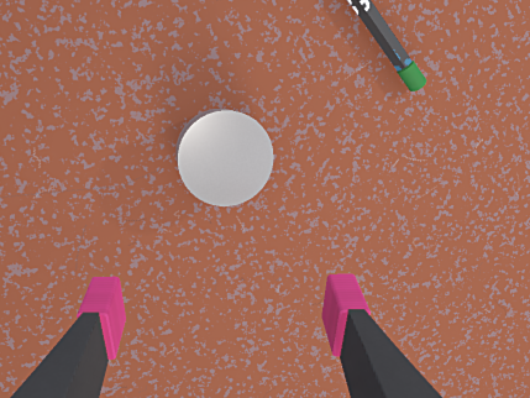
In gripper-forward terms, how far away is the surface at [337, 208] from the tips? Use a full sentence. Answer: In the pointing direction, the distance still to close between the jaws and the surface at [337, 208] is 3.6 in.
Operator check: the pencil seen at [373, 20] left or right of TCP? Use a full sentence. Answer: With the gripper as reference, the pencil seen at [373, 20] sits to the right.
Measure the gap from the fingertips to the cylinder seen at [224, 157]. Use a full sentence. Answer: The distance separating the cylinder seen at [224, 157] from the fingertips is 2.8 in.
